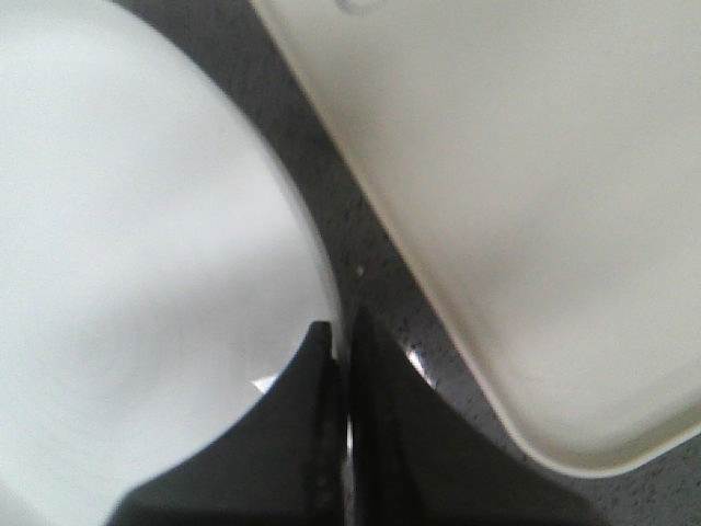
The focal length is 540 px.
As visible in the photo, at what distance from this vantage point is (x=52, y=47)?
149mm

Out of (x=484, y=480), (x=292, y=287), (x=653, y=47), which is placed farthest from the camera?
(x=653, y=47)

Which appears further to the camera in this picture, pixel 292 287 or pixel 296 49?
pixel 296 49

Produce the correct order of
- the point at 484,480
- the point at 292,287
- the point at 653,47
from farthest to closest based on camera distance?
the point at 653,47 > the point at 292,287 > the point at 484,480

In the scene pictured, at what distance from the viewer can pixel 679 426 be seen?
201 millimetres

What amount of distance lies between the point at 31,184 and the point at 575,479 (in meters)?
0.215

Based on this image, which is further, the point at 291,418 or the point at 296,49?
the point at 296,49

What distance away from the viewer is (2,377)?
0.171 meters

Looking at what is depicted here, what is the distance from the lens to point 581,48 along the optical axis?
0.202 meters

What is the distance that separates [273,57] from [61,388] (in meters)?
0.146

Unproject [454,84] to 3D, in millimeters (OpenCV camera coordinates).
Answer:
(40, -59, 209)

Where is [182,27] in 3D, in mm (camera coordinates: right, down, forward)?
(-72, -89, 230)

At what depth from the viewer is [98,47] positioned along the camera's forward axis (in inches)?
5.83

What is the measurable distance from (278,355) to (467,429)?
0.088 metres

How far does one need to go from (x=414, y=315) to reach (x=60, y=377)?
0.127 meters

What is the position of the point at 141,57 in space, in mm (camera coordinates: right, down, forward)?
(-57, -49, 148)

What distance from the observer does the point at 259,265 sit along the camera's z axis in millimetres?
157

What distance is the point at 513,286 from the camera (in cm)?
21.0

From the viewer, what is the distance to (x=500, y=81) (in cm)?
20.6

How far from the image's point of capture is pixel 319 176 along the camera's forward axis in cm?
22.3

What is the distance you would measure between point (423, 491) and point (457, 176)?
162mm
